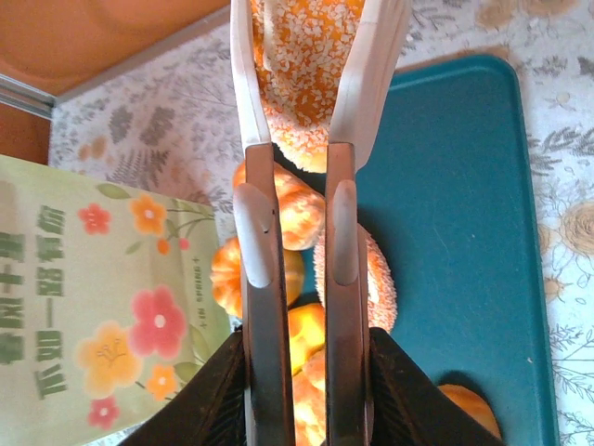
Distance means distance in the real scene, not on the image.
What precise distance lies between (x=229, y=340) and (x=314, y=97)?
92mm

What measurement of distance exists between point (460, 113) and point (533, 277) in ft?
0.481

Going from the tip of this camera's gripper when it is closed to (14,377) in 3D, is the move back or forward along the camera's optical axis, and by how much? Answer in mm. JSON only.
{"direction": "forward", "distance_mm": 131}

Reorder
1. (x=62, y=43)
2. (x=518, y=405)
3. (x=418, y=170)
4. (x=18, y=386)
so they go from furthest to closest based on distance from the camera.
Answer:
(x=62, y=43), (x=418, y=170), (x=518, y=405), (x=18, y=386)

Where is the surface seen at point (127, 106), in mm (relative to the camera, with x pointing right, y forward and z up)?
(-265, 556, 186)

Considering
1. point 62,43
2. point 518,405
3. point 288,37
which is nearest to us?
point 288,37

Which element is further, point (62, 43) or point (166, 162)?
point (62, 43)

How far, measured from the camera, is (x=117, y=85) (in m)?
0.577

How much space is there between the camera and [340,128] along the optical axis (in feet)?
0.317

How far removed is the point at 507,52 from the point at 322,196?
0.653ft

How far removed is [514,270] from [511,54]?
7.14 inches

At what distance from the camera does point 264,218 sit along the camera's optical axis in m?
0.084

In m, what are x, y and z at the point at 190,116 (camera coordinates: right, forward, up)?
(-0.145, 0.485, 0.148)

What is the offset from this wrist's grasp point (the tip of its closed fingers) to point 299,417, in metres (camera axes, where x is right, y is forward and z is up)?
(-0.001, 0.202, -0.126)

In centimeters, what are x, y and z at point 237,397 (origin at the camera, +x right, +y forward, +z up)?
(-1.4, 8.0, -3.8)

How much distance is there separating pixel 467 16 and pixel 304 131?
28.8 cm

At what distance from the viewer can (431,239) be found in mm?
310

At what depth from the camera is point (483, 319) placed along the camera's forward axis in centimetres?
28.4

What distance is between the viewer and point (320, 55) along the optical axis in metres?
0.136

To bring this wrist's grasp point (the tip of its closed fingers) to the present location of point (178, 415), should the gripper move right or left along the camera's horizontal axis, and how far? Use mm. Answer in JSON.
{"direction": "left", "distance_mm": 21}

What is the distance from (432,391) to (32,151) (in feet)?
2.784

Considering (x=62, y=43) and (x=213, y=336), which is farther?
(x=62, y=43)

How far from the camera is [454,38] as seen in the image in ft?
1.072

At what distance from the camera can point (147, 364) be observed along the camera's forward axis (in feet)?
1.021

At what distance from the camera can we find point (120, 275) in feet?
1.020

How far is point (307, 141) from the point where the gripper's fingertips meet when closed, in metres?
0.075

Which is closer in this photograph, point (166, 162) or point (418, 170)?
point (418, 170)
